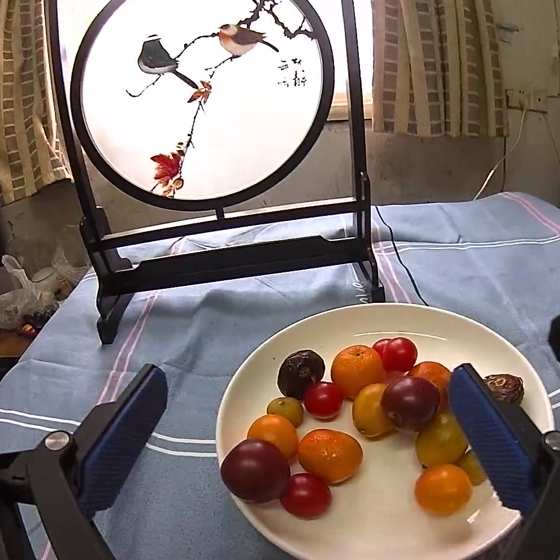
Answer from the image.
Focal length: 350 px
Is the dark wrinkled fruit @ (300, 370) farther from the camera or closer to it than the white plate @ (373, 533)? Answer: farther
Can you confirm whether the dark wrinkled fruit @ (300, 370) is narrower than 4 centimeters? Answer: yes
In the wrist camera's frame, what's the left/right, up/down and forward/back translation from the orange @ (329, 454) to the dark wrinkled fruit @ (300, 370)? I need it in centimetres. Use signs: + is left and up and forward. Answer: (1.9, 3.9, 6.2)
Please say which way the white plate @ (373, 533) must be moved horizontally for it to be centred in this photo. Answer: left
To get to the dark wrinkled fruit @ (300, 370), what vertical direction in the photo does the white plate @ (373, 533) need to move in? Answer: up
